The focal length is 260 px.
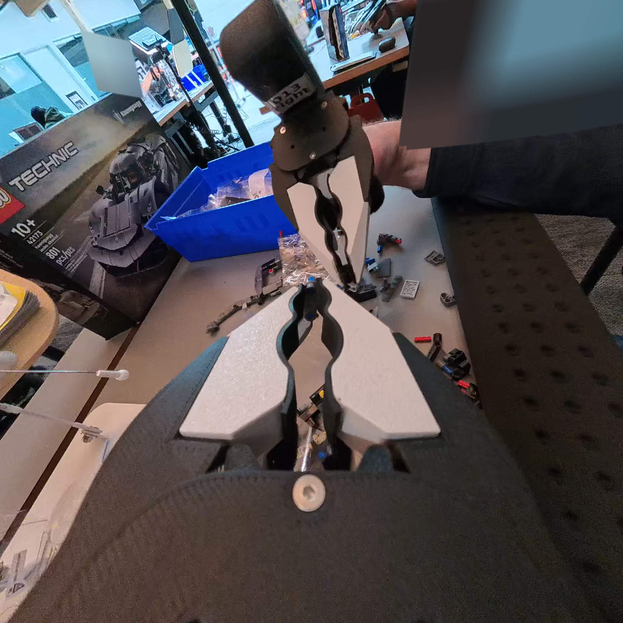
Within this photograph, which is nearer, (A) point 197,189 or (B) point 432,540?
(B) point 432,540

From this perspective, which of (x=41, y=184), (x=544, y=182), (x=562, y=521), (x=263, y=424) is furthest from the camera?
(x=41, y=184)

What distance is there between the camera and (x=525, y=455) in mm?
174

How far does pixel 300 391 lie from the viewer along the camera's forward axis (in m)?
0.285

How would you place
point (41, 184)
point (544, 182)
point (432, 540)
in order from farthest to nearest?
point (41, 184) > point (544, 182) > point (432, 540)

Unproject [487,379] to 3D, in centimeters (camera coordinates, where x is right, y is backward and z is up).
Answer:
(14.2, -21.1, -5.5)

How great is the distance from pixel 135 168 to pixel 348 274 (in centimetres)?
51.3

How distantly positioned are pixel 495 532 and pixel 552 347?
226 millimetres

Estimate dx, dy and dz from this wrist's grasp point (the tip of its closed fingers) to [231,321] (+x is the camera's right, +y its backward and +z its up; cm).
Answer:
(-12.0, -24.1, -3.0)

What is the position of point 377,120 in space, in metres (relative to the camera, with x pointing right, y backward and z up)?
(0.443, -1.755, 1.280)

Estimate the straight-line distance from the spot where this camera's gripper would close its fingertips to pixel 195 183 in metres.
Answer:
0.557

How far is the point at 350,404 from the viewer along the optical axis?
7.0 centimetres

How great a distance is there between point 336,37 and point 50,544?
193.5 cm

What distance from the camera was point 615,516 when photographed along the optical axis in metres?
0.146

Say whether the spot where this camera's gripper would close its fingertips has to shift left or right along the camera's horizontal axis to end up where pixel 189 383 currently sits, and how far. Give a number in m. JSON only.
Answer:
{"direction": "left", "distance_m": 0.036}

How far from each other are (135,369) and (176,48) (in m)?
3.439

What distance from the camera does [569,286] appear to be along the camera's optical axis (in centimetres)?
23.0

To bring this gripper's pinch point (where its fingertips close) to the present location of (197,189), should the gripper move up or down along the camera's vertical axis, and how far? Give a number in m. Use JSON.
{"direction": "up", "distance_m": 0.252}

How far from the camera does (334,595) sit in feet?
0.125

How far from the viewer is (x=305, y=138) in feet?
0.738

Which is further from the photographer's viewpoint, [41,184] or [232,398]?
[41,184]

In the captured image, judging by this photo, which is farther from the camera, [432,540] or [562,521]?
[562,521]

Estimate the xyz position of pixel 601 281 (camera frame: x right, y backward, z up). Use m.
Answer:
(1.031, -0.930, 0.106)

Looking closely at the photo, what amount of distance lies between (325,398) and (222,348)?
0.128 feet

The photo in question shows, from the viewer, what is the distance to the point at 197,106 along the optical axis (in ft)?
8.787

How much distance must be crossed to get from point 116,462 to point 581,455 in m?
0.245

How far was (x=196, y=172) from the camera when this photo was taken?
57.4cm
